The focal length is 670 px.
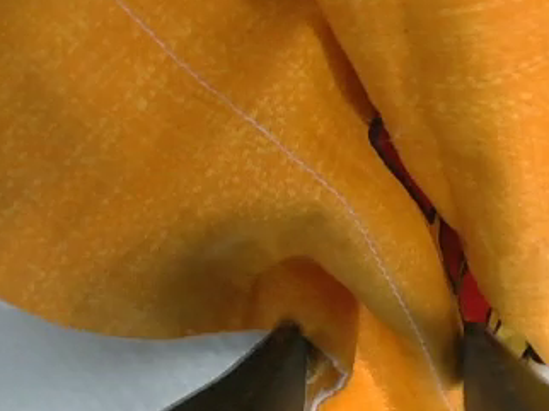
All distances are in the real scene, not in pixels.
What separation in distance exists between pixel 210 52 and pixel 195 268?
3.9 cm

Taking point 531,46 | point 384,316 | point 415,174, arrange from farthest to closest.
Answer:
point 384,316 → point 415,174 → point 531,46

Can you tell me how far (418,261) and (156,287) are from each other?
5.3 cm

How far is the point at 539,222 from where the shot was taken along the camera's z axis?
11.5 cm

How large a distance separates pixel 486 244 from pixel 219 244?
49 mm

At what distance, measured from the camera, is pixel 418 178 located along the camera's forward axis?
0.394 ft

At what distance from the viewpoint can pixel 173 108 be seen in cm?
11.2

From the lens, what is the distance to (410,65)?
0.102 m

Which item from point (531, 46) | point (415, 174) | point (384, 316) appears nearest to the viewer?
point (531, 46)

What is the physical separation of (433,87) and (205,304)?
60 mm

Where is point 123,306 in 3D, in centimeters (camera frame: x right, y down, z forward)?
(-2.7, 1.8, 12.3)

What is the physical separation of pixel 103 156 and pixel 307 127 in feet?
0.114

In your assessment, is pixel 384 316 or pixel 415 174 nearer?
pixel 415 174

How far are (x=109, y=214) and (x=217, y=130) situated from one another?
0.88 inches

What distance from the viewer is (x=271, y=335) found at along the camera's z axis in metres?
0.134

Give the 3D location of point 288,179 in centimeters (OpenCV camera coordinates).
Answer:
(0.3, -0.4, 12.2)

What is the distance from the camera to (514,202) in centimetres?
11.2

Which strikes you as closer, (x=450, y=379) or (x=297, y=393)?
(x=297, y=393)

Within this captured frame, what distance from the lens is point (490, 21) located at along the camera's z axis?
0.094m

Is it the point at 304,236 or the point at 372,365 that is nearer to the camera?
the point at 304,236

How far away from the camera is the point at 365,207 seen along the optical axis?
0.426 ft

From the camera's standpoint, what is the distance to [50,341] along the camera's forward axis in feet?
0.407

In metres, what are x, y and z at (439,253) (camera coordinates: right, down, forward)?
(0.036, 0.010, 0.142)
